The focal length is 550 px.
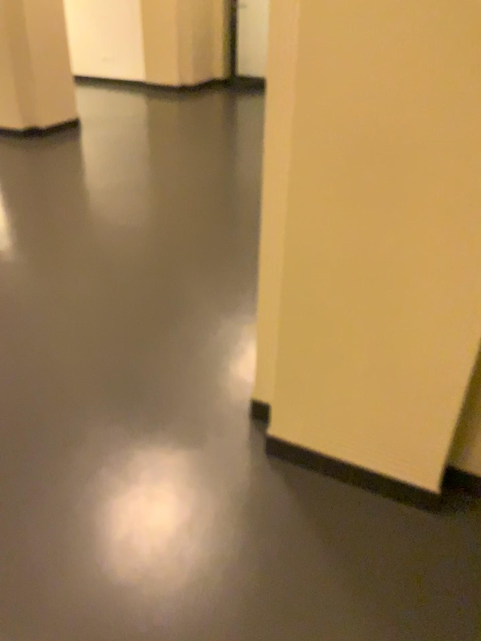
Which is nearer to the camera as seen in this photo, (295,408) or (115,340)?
(295,408)

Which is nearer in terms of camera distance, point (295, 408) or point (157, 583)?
point (157, 583)

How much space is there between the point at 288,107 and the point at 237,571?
1246mm

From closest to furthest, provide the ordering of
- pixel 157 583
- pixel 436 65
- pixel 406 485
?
pixel 436 65 → pixel 157 583 → pixel 406 485

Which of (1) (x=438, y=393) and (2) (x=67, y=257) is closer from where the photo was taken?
(1) (x=438, y=393)

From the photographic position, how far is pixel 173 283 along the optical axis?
9.56 feet

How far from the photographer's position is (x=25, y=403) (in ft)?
6.77

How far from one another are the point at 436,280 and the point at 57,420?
1406 millimetres

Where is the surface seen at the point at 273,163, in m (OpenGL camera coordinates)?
(0.09, 0.41, -1.50)

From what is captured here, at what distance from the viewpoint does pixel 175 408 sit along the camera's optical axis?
2.06 metres

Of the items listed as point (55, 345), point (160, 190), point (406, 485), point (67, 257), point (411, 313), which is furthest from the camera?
point (160, 190)

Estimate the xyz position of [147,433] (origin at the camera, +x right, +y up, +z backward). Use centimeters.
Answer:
(-33, -43, -195)

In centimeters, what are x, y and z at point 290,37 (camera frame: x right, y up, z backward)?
(12, 66, -131)

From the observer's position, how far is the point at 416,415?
1492 mm

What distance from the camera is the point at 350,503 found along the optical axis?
5.54 feet

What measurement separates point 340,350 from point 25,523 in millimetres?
1057

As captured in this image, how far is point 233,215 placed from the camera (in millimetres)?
3773

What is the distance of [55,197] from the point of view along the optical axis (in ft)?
13.2

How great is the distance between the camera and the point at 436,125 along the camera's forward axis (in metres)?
1.13

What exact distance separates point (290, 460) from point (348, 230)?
836 millimetres

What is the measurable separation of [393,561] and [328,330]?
675 mm

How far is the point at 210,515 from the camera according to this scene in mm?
1647

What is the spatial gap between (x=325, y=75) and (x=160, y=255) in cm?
211
